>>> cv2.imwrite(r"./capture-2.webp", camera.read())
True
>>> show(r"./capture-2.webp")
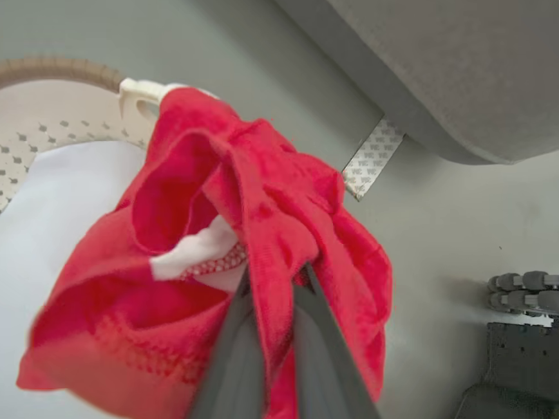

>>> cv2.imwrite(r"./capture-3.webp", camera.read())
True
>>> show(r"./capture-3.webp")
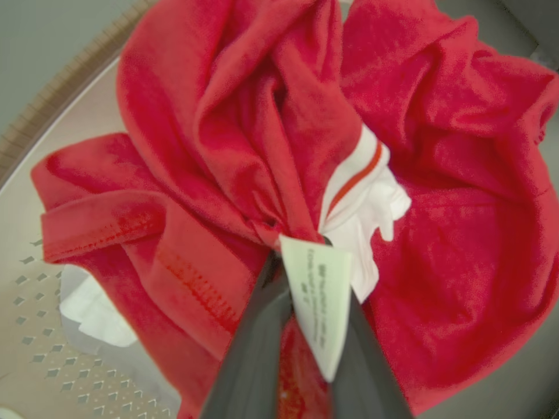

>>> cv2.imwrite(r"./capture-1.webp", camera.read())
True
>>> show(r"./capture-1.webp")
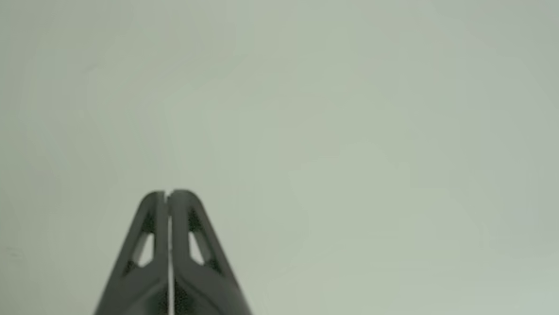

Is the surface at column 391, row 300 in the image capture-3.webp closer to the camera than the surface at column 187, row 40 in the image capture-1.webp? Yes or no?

yes

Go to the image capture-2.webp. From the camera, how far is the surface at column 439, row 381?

38.5 cm

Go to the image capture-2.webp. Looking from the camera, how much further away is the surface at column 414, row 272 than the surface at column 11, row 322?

20.0 cm

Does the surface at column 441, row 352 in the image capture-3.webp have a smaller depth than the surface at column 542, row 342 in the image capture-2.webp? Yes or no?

yes

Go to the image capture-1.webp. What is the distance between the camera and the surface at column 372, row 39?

70.1 cm

